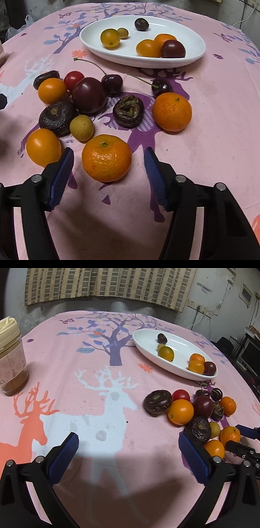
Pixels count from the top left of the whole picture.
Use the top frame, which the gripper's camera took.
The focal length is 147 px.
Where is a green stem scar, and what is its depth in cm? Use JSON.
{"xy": [104, 144], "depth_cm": 11.5}
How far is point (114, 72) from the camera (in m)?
0.22
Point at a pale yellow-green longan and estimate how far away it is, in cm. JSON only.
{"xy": [82, 127], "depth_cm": 13.9}
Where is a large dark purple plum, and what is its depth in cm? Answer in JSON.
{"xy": [88, 95], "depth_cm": 15.4}
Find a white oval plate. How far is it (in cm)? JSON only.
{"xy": [191, 46], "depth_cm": 24.6}
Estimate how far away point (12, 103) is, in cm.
20.1
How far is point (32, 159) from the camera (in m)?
0.12
